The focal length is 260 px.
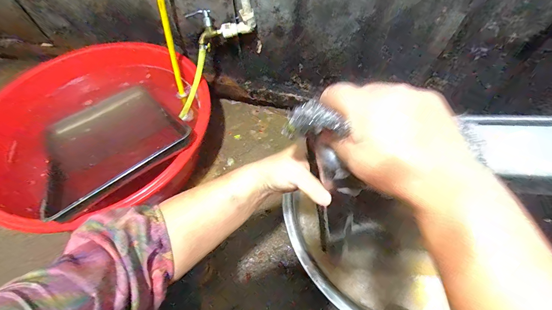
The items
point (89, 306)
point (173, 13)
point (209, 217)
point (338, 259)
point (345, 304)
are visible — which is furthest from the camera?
point (173, 13)

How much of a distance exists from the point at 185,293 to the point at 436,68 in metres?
0.994

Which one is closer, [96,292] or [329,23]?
[96,292]

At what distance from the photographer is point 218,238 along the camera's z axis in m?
0.340

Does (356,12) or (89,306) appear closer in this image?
(89,306)

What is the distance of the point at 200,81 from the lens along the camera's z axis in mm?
864

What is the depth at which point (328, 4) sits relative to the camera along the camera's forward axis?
711mm

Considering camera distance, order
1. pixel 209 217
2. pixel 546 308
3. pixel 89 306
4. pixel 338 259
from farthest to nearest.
pixel 338 259 > pixel 209 217 > pixel 89 306 > pixel 546 308

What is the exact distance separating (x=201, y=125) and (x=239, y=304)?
544 mm

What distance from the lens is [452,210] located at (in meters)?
0.165

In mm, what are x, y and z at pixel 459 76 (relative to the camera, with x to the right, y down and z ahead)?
(549, -233, 769)

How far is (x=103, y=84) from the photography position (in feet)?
3.310

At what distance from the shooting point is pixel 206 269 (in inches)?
31.26

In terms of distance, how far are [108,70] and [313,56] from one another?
0.746 metres

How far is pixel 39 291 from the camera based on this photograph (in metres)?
0.220

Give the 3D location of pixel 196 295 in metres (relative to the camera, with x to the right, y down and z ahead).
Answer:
(-0.231, 0.409, 0.748)

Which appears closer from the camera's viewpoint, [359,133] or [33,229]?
[359,133]

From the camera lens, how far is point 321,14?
2.432 feet

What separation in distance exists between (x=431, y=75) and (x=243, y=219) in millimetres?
762

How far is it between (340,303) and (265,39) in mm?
785

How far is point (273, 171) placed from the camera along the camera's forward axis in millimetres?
314

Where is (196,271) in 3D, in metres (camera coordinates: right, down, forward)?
(-0.242, 0.356, 0.787)

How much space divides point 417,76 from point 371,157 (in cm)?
75.5
